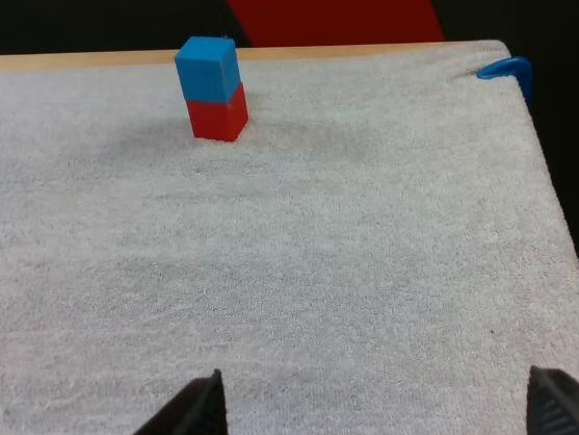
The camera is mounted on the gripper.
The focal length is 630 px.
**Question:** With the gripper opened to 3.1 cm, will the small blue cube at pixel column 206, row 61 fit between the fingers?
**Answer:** no

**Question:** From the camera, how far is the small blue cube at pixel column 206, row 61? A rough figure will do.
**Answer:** 52 cm or so.

